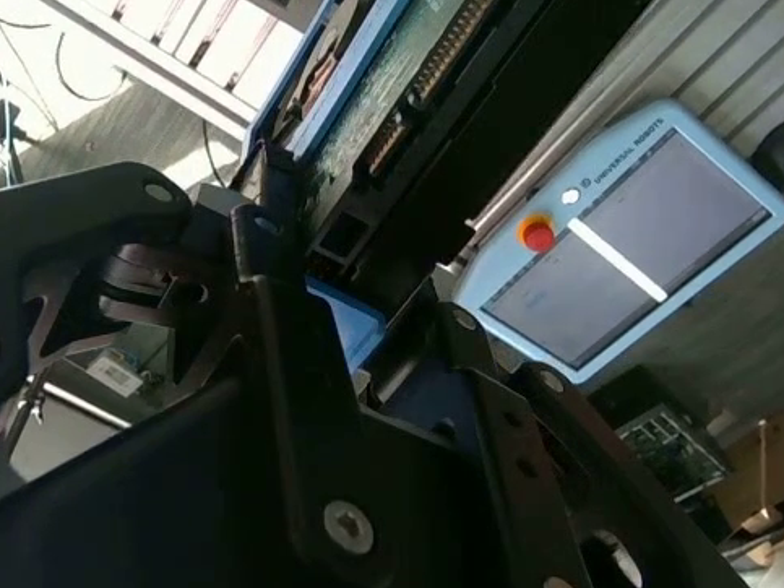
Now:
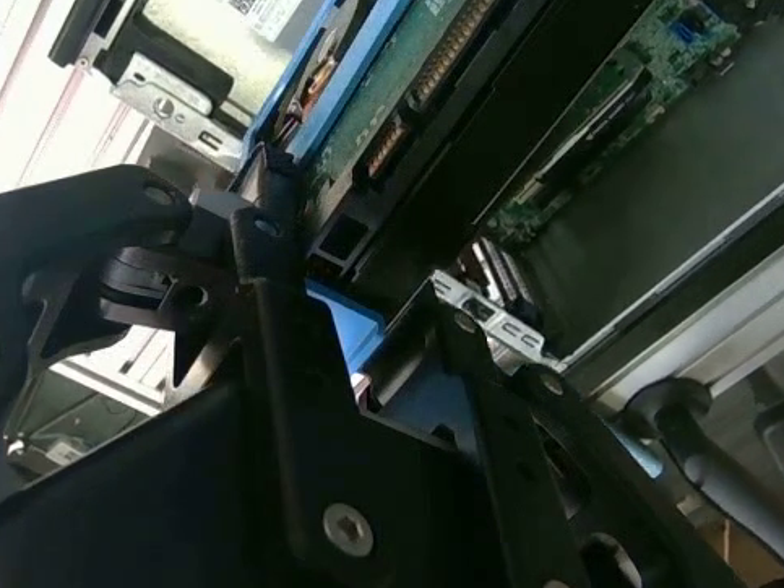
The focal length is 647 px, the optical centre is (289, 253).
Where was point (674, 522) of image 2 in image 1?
on the gripper
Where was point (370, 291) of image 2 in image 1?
moved
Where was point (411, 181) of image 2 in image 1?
moved
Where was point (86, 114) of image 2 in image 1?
out of view
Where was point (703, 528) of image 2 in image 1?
[738, 443]
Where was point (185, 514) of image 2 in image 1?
on the gripper
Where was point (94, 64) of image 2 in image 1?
out of view
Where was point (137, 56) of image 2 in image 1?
out of view
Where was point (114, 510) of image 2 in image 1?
on the gripper
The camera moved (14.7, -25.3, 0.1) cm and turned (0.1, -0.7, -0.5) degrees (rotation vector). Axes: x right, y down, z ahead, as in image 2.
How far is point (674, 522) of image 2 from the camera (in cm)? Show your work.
Match in image 1: it moves with the camera, so can't triangulate
Depth by eye ≈ 9.6 cm
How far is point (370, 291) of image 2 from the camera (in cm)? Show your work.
Match in image 1: it moved, so can't triangulate
Depth by eye ≈ 12.9 cm
